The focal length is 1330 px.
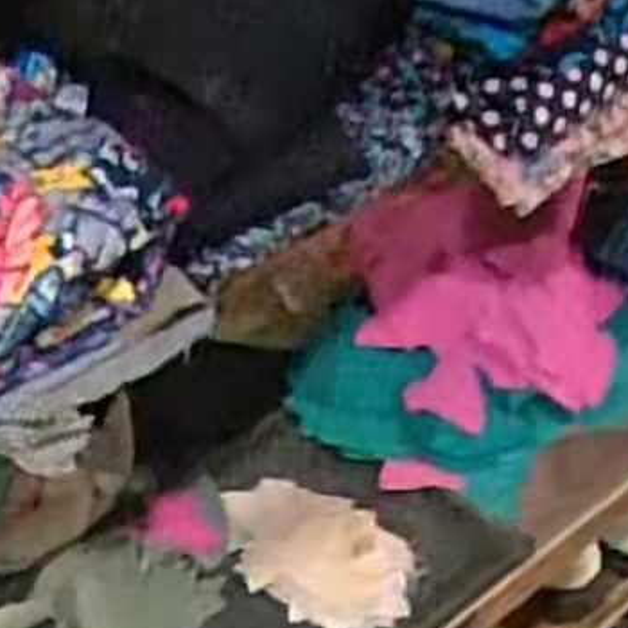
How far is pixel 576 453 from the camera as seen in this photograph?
1.00 m

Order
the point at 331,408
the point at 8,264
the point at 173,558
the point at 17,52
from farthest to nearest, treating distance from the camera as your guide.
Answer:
the point at 331,408 > the point at 173,558 > the point at 17,52 > the point at 8,264

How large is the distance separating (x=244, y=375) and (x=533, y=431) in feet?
0.87

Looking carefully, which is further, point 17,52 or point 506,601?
point 506,601

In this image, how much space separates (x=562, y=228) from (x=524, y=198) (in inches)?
11.31

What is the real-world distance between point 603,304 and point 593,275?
3.0cm

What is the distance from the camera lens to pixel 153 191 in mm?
669

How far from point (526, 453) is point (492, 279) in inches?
6.83

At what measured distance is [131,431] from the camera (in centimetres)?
102.6

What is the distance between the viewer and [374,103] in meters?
0.81

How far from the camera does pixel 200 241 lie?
2.434 feet

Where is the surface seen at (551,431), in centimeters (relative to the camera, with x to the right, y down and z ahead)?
(18.2, 9.0, 101.2)

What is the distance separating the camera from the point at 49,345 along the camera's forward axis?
2.211ft

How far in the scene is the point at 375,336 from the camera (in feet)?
3.52

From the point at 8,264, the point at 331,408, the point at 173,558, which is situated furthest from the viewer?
the point at 331,408

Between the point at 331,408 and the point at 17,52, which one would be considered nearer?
the point at 17,52

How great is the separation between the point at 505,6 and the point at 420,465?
34.6 centimetres

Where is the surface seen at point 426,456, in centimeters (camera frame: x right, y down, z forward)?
(8.4, 10.7, 99.2)

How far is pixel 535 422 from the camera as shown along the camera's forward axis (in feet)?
3.34

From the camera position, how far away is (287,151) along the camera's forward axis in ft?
2.51

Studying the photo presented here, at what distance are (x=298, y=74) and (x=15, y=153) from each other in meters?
0.17

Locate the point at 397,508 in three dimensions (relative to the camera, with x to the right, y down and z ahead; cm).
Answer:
(6.0, 14.0, 95.0)

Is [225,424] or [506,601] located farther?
[225,424]
